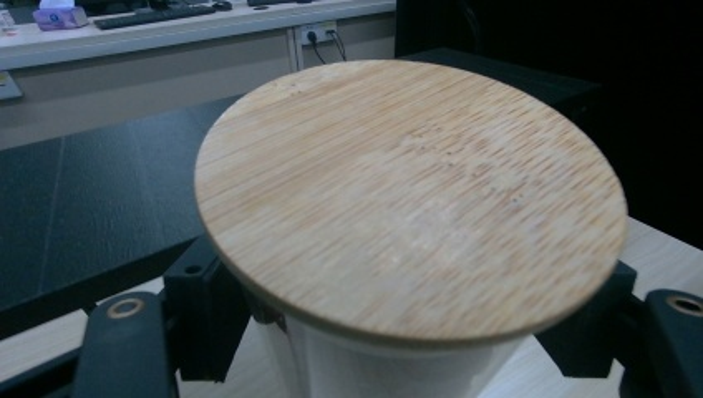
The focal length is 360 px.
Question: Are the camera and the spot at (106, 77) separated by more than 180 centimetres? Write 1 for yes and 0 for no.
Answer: 0

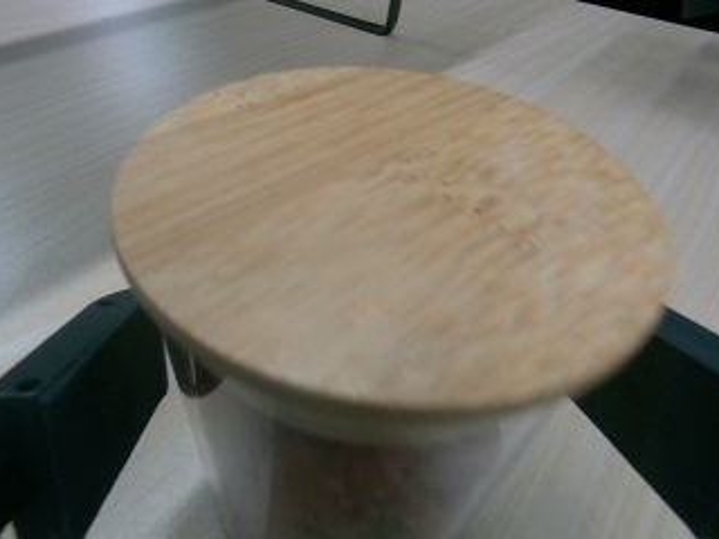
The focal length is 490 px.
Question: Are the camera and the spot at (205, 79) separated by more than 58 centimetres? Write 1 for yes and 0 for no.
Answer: 0

